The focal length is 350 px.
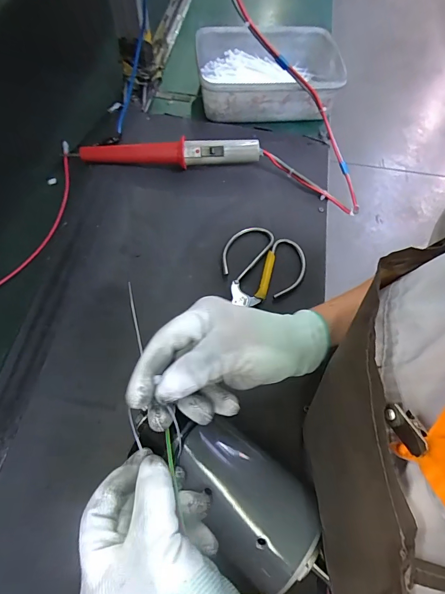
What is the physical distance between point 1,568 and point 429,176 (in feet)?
5.958

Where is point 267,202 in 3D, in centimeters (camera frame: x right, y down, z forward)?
(6.2, -13.2, 48.8)

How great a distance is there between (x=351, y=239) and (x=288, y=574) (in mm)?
1293

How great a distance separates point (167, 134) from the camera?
569 millimetres

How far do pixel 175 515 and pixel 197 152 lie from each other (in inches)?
16.69

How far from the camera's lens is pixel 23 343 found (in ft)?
1.270

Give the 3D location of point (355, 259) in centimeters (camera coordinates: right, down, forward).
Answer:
(53.0, -15.1, 139.5)

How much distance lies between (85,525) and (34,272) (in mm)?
301

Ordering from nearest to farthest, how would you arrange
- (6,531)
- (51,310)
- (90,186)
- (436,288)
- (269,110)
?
1. (436,288)
2. (6,531)
3. (51,310)
4. (90,186)
5. (269,110)

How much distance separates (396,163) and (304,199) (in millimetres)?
1328

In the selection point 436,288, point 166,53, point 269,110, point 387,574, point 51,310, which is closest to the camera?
point 387,574

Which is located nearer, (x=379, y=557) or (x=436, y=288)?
(x=379, y=557)

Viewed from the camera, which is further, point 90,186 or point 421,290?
point 90,186

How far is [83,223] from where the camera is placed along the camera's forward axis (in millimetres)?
463

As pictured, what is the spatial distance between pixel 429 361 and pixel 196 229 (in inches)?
13.18

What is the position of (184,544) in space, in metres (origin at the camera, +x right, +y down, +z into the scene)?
(-0.023, 0.149, 0.210)

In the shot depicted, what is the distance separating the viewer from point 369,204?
145.1 centimetres

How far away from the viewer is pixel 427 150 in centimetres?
159.0

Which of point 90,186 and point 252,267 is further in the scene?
point 90,186

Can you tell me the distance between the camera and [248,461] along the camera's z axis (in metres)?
0.299

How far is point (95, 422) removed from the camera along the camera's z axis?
350 millimetres

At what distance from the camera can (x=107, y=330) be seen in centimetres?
39.6

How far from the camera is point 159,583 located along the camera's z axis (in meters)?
0.191
